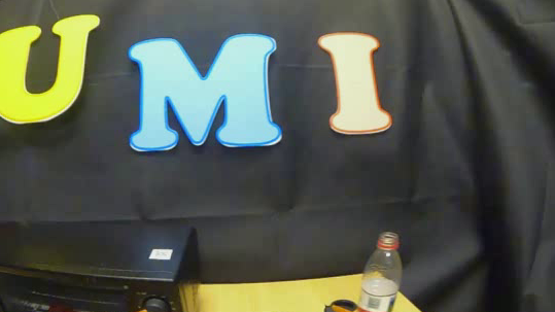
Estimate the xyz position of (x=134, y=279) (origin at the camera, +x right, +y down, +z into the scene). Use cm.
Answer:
(-16.6, 16.6, 34.1)

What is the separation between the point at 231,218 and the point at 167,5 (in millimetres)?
604

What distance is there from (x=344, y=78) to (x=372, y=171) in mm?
258

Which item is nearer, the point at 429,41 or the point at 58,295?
the point at 58,295

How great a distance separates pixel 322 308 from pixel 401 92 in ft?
1.971

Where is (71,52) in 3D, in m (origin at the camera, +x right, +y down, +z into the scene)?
(-0.484, -0.299, 0.654)

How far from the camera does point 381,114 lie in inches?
30.79

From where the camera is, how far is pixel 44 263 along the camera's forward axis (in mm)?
342

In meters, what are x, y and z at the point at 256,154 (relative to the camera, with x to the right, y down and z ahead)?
(-0.045, -0.003, 0.730)

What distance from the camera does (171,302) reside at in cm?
35.5

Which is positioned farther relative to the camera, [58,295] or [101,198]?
[101,198]

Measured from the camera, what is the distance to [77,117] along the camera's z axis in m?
0.659

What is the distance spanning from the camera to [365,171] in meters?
0.766

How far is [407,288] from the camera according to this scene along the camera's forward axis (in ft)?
2.450

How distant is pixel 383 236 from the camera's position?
1.499 ft

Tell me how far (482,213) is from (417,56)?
503 mm

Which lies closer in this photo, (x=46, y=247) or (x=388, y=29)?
(x=46, y=247)

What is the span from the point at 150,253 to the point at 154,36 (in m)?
0.567

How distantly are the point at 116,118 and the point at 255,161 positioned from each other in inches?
13.09

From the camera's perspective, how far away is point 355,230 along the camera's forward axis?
753mm

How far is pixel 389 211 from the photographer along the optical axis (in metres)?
0.769
